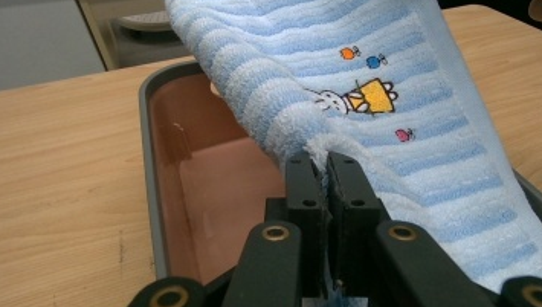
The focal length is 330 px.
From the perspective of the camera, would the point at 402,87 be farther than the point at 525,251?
Yes

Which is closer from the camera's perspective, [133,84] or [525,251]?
[525,251]

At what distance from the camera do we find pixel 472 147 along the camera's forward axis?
168mm

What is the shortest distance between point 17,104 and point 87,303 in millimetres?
284

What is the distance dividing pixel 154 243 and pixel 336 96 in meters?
0.117

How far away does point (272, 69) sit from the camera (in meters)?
0.147

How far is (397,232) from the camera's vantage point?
70 millimetres

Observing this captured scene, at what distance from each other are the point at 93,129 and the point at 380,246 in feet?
1.176

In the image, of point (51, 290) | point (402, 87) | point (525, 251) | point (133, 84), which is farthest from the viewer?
point (133, 84)

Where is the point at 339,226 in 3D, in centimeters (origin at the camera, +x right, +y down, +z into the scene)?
(1.7, 1.8, 8.1)

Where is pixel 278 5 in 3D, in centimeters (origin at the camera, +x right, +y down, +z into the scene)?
(0.5, -9.1, 20.4)

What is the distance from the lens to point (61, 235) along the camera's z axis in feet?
0.855

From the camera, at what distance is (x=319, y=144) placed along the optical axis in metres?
0.123

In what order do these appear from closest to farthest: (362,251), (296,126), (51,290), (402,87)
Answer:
(362,251) < (296,126) < (402,87) < (51,290)

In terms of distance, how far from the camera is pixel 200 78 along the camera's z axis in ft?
0.928

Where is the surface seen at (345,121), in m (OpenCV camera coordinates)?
(0.039, -0.016, 0.170)

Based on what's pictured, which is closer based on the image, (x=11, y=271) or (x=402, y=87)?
(x=402, y=87)

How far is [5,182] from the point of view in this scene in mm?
303

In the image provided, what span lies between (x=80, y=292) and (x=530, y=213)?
276 mm

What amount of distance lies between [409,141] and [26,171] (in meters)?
0.330

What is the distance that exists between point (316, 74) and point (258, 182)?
131 mm

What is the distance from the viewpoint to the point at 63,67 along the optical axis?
1255 millimetres

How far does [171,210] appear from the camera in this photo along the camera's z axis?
202 millimetres
